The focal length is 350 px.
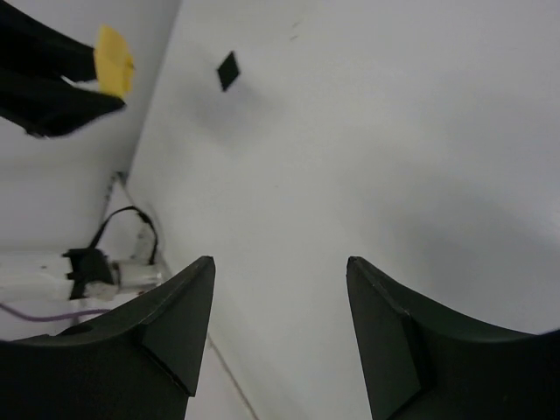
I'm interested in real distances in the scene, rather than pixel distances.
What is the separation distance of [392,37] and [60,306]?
1016mm

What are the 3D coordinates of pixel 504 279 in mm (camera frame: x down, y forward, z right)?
(54, 281, 180)

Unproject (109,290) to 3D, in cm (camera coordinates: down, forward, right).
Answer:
(13.7, 60.9, -31.5)

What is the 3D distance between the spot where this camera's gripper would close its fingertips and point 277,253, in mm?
319

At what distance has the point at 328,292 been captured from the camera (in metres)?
0.405

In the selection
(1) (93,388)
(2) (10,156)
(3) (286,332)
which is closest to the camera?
(1) (93,388)

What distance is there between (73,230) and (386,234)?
2.910 ft

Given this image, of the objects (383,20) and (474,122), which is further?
(383,20)

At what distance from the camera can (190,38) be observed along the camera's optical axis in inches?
25.58

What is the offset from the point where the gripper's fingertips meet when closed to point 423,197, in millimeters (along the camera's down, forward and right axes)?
(-38, 182, 135)

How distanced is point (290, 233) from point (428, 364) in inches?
15.06

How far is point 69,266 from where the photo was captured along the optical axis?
1.886 feet

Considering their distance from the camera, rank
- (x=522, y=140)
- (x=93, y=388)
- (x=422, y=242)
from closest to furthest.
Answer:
(x=93, y=388), (x=522, y=140), (x=422, y=242)

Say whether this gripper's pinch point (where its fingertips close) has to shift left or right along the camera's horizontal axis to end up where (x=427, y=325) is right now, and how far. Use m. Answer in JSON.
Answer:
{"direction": "right", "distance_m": 0.034}

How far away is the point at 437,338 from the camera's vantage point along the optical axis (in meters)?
0.065

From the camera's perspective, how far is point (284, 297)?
45.4 cm

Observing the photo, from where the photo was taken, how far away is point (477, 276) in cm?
29.6

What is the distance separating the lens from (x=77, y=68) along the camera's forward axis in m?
0.318

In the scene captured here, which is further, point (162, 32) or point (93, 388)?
point (162, 32)

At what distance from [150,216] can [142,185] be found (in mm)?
86

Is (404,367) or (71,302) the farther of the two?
(71,302)

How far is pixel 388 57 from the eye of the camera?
362 millimetres

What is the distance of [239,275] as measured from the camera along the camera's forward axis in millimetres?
521

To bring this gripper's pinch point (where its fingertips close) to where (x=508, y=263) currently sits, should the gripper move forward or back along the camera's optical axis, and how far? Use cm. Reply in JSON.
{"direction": "forward", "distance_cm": 13.1}

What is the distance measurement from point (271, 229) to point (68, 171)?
62.9 centimetres

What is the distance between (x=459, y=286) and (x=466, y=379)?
28.3 cm

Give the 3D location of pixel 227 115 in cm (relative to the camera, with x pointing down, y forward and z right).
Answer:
(-15.9, 55.6, -9.5)
